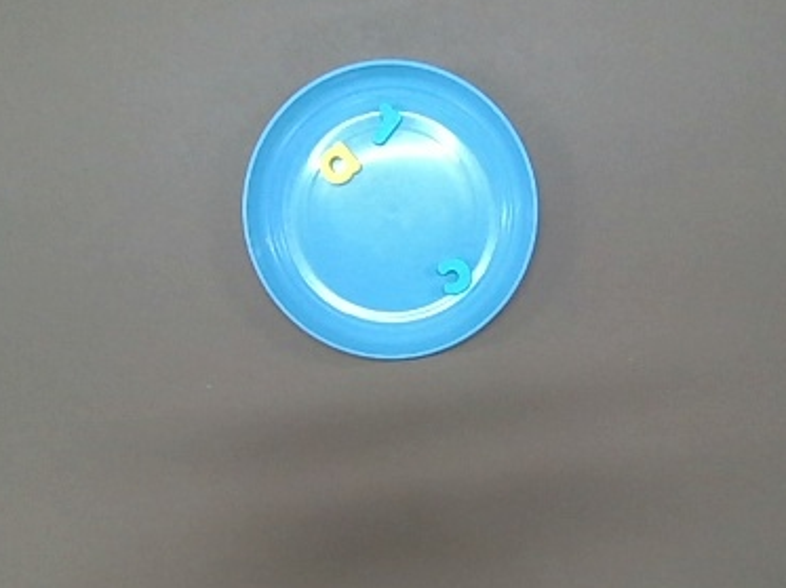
The physical width of the blue plate comes out to twenty centimetres.
The camera depth at the blue plate is fifty-seven centimetres.
